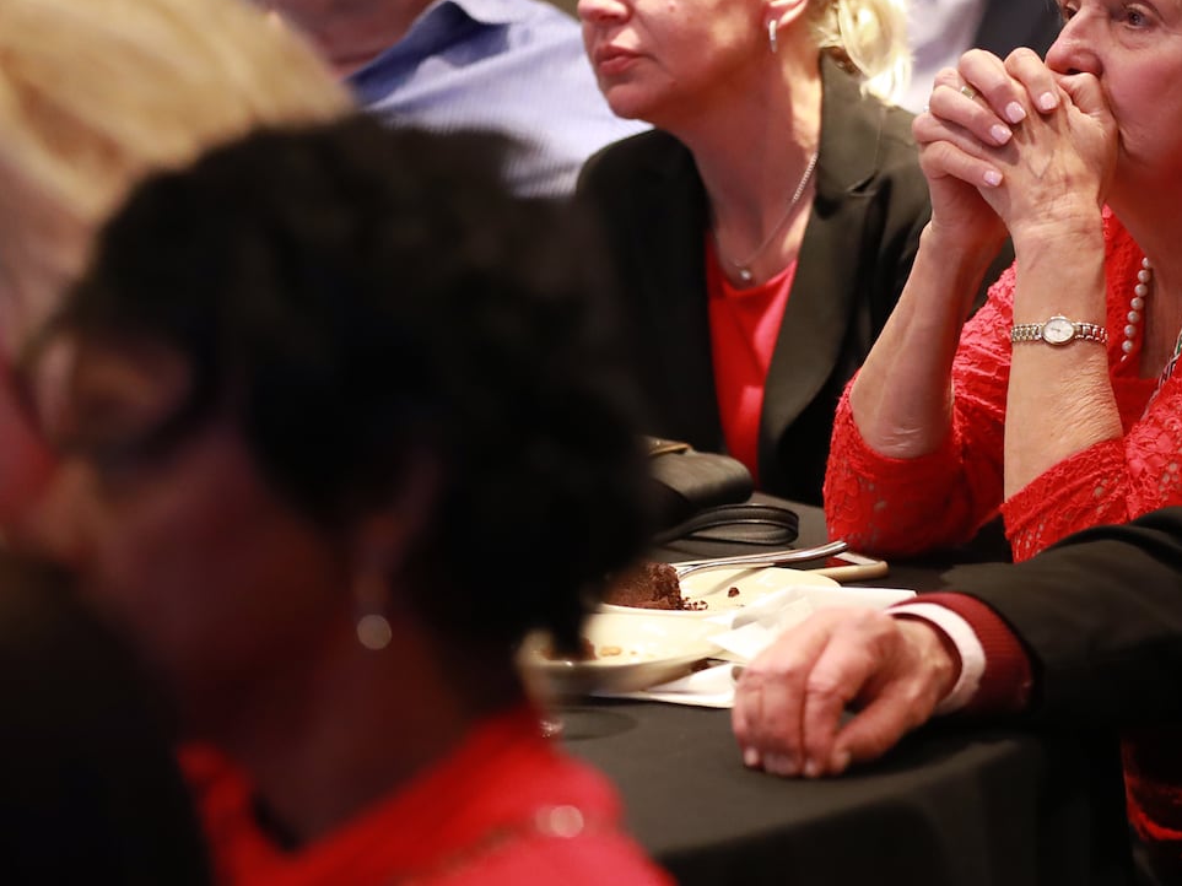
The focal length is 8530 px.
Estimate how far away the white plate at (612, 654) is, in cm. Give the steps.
Endpoints: (521, 654), (720, 648)
Physical size ~ 13.8 cm
Size in the image = sqrt((720 - 521)**2 + (654 - 648)**2) = 199 px
Distance from the camera = focal length * physical size / size in the image = 8530 * 13.8 / 199 = 591.5 cm
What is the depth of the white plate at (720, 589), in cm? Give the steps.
Endpoints: (602, 605), (838, 588)
Physical size ~ 16.8 cm
Size in the image = sqrt((838 - 602)**2 + (605 - 588)**2) = 237 px
Distance from the camera = focal length * physical size / size in the image = 8530 * 16.8 / 237 = 604.7 cm
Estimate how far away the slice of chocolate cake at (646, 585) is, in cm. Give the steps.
Endpoints: (604, 599), (688, 605)
Physical size ~ 5.9 cm
Size in the image = sqrt((688 - 604)**2 + (605 - 599)**2) = 84 px
Distance from the camera = focal length * physical size / size in the image = 8530 * 5.9 / 84 = 599.1 cm
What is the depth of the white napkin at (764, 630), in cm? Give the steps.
Endpoints: (618, 697), (912, 594)
Physical size ~ 21.8 cm
Size in the image = sqrt((912 - 618)**2 + (697 - 594)**2) = 312 px
Distance from the camera = focal length * physical size / size in the image = 8530 * 21.8 / 312 = 596.0 cm
